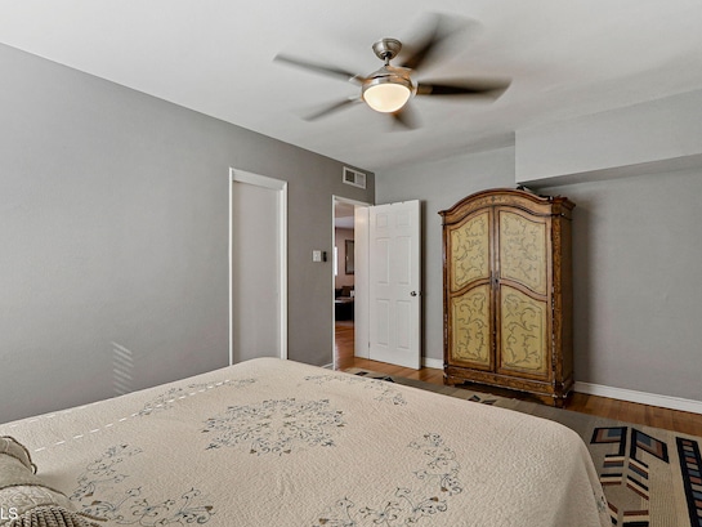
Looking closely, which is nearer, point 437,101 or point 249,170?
point 437,101

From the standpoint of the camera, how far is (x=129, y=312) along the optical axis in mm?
2707

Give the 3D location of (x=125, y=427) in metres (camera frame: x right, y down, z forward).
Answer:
(-0.80, 0.58, 1.36)

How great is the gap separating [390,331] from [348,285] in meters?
5.18

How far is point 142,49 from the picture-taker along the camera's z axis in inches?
89.2

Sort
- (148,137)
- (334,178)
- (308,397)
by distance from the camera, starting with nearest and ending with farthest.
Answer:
(308,397), (148,137), (334,178)

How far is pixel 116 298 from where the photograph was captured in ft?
8.66

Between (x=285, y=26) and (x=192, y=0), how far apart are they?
0.46 meters

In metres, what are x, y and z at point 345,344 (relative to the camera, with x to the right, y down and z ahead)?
(-0.08, 1.23, 5.90)

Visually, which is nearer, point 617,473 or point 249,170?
point 617,473

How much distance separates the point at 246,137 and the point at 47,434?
2866 millimetres

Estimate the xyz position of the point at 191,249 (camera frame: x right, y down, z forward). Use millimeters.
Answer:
(-1295, -114, 3110)

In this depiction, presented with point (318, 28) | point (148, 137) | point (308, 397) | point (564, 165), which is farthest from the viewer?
point (564, 165)

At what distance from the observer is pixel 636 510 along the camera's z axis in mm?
1942

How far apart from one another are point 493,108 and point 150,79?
258 centimetres

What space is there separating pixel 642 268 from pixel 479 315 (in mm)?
1425

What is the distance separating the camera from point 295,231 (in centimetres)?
405

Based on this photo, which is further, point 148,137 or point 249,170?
point 249,170

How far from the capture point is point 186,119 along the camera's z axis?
10.1ft

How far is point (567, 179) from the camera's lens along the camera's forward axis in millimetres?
3596

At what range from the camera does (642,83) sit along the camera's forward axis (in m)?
2.76

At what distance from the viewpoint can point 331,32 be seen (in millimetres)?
2127

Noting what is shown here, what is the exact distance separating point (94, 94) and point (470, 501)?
3077 mm
